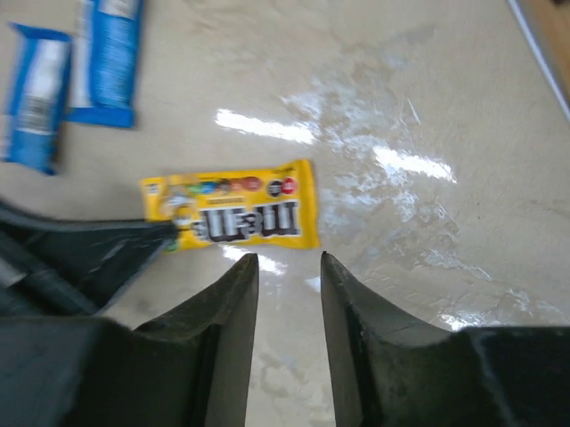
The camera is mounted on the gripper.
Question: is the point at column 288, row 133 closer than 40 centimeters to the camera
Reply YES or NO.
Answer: YES.

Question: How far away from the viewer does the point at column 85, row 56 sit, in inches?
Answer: The camera is separated from the point at column 85, row 56 by 11.2 inches.

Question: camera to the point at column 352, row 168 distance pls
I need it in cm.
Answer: Along the camera's viewing axis, the point at column 352, row 168 is 25.7 centimeters out.

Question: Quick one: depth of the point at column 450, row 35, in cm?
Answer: The point at column 450, row 35 lies at roughly 23.6 centimeters from the camera.

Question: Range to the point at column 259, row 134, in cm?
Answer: From the lens, the point at column 259, row 134 is about 27.3 centimeters away.

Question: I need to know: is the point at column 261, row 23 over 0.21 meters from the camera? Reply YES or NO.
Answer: YES.

